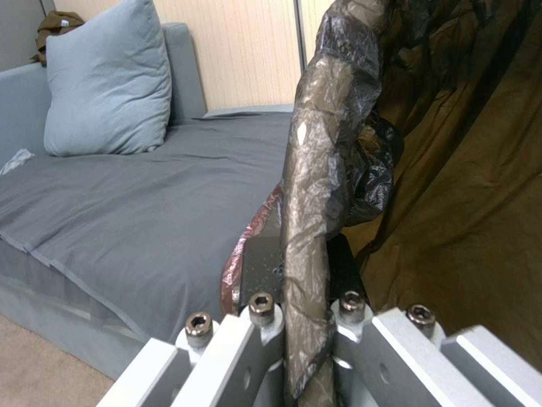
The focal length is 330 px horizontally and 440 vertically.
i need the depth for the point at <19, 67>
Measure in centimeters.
128.4 centimeters

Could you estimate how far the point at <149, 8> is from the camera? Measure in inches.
40.1 inches

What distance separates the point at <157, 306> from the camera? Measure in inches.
18.4 inches

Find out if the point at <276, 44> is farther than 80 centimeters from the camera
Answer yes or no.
yes

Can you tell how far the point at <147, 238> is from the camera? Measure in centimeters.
56.5 centimeters

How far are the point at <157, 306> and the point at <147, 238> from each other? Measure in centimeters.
12.8 centimeters

